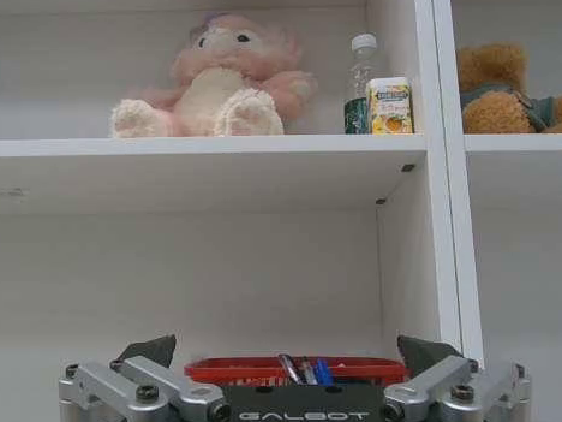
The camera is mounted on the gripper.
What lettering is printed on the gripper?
GALBOT
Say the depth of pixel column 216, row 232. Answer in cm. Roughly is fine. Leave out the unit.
69
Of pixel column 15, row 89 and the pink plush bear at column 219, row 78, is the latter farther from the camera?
No.
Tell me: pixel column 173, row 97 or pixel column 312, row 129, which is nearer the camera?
pixel column 173, row 97
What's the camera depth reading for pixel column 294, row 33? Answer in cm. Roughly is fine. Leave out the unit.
77
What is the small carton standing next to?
It is standing next to a clear plastic bottle with a white cap.
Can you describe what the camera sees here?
A white shelving unit holds a pink plush toy, a clear bottle and a small carton on its upper shelf, with part of a brown teddy bear visible in the next section. Below, a red basket with pens in it sits behind the robot's gripper. The gripper has silver and black parts at the bottom of the view.
